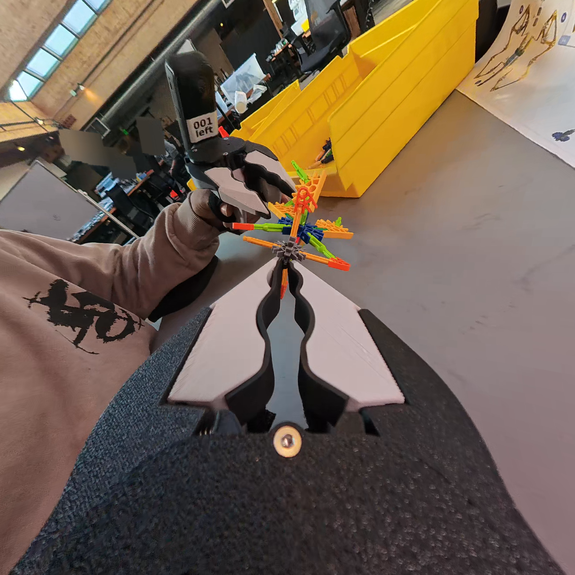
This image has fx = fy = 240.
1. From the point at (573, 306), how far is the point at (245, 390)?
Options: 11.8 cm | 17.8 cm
17.8 cm
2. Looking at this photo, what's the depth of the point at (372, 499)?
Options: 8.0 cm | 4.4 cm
4.4 cm
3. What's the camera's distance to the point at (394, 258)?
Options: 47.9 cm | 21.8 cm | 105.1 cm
21.8 cm
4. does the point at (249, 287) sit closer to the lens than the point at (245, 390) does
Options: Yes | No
No
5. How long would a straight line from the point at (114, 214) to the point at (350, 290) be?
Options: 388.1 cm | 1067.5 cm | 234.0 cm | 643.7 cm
388.1 cm
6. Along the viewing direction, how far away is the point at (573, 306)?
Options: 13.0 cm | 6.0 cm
13.0 cm
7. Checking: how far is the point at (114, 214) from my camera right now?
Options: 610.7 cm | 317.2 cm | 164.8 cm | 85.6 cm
317.2 cm
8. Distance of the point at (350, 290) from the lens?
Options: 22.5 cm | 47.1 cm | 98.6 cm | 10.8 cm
22.5 cm
